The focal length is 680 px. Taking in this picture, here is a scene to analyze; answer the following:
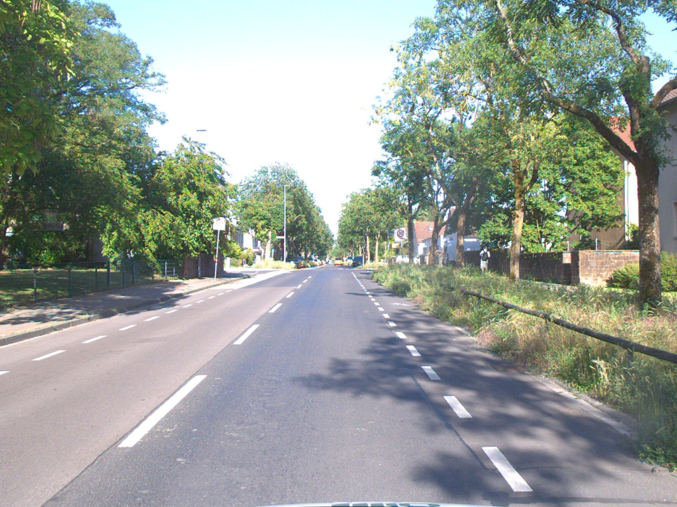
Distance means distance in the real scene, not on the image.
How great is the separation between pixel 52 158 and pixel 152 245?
1503cm

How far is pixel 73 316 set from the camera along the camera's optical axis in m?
16.0

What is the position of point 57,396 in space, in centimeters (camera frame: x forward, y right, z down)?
(707, -289, 140)

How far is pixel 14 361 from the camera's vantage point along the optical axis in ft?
31.7

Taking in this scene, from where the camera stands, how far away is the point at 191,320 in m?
15.1

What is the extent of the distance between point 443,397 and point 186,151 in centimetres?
3172

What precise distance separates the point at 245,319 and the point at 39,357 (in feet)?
18.2

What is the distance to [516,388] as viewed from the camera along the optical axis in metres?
7.63

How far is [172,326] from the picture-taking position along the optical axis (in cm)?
1403

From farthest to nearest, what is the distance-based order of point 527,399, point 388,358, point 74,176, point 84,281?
point 84,281 > point 74,176 > point 388,358 > point 527,399

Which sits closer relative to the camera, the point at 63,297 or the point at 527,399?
the point at 527,399

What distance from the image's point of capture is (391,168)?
157 ft

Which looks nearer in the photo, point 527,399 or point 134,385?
point 527,399

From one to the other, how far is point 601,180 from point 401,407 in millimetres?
37217

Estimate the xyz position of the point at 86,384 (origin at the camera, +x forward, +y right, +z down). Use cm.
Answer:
(785, -287, 142)

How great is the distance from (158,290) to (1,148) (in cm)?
1466

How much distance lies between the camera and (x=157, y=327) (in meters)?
13.8

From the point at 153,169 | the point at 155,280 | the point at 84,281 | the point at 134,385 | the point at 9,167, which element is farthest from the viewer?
the point at 153,169

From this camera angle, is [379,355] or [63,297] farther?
[63,297]

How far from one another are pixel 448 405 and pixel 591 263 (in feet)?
73.9

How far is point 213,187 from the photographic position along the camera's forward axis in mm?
37540

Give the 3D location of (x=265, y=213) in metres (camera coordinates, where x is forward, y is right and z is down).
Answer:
(73.24, -7.77, -4.12)

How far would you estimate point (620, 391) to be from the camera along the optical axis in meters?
6.97
